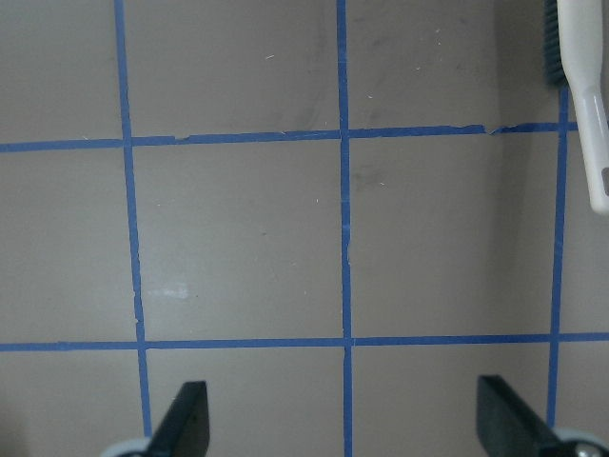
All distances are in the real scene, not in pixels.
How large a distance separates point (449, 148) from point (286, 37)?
215 mm

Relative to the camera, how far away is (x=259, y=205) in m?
0.50

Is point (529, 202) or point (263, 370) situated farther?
point (263, 370)

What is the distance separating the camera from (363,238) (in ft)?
1.65

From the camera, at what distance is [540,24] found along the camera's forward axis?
1.536 ft

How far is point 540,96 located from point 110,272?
0.52 m

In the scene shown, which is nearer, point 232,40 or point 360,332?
point 232,40

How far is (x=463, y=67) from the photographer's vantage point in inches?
18.77

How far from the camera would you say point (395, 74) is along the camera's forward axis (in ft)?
1.58

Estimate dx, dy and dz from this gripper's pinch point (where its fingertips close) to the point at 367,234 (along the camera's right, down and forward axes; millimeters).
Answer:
(58, -52, 342)

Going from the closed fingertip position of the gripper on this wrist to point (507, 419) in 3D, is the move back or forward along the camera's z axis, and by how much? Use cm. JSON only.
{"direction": "back", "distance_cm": 3.7}

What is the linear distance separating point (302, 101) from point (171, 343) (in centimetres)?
32.1

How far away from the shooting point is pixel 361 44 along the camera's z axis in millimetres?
478

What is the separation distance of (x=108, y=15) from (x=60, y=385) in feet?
1.44

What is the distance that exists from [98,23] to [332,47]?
0.26 metres

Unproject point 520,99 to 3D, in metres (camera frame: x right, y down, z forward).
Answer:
(0.232, -0.141, 0.478)

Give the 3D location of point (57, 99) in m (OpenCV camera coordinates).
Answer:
(-0.281, -0.147, 0.498)

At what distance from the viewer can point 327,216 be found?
50.2 cm

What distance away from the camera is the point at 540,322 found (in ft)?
1.66

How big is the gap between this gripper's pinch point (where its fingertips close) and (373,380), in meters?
0.39

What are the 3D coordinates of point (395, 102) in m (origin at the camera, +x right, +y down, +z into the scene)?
(0.098, -0.140, 0.484)

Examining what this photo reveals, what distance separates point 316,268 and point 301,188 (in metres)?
0.09

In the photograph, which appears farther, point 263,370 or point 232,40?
point 263,370

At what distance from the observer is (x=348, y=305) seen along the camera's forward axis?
20.21 inches

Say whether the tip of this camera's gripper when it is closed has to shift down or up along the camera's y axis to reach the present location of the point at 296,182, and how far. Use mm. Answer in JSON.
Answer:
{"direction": "up", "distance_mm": 111}
